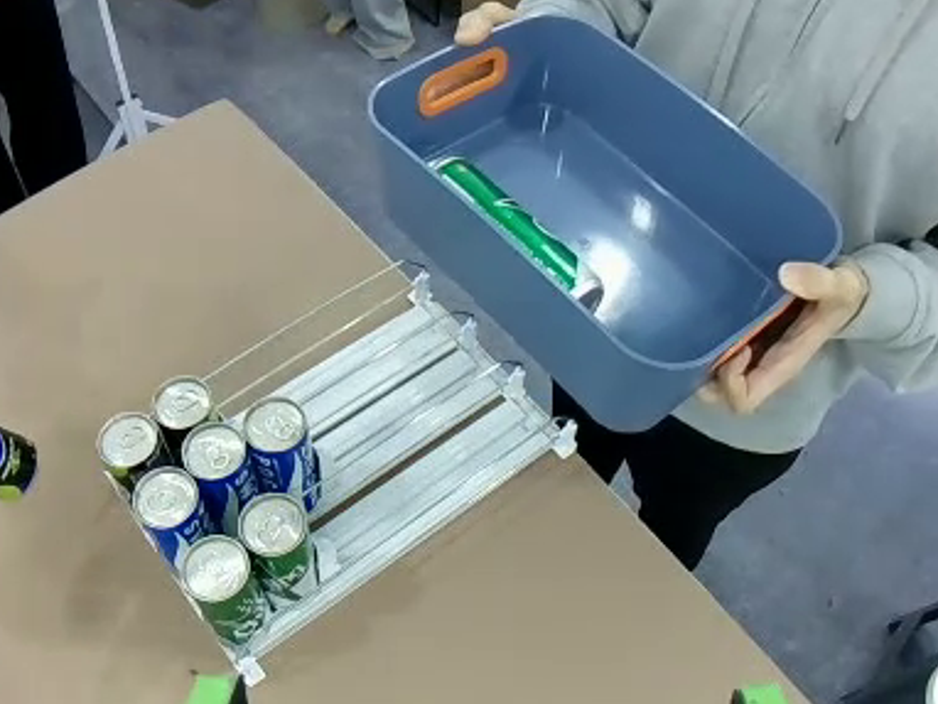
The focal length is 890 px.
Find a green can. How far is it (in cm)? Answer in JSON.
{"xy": [219, 582], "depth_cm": 62.1}
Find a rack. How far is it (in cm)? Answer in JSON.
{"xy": [421, 420], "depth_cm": 85.3}
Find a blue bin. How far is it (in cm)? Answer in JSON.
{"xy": [674, 207], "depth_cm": 67.8}
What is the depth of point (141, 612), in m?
0.749
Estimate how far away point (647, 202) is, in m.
0.683
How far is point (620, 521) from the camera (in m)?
0.820
